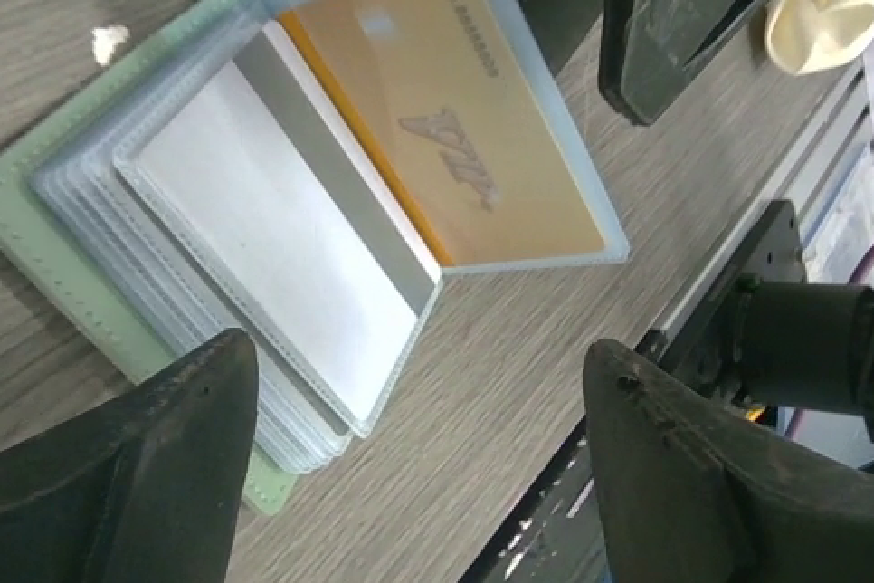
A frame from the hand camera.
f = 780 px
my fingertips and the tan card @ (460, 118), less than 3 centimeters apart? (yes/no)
no
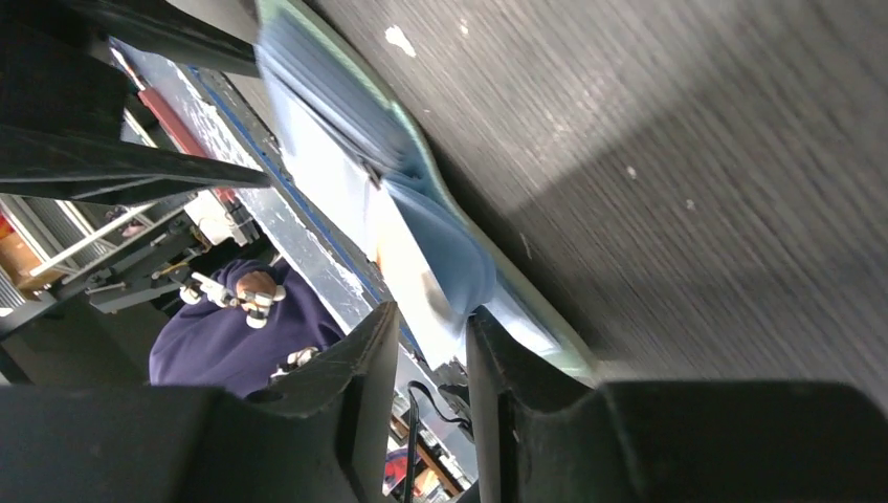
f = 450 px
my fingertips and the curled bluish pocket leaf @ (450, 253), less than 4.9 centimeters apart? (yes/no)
yes
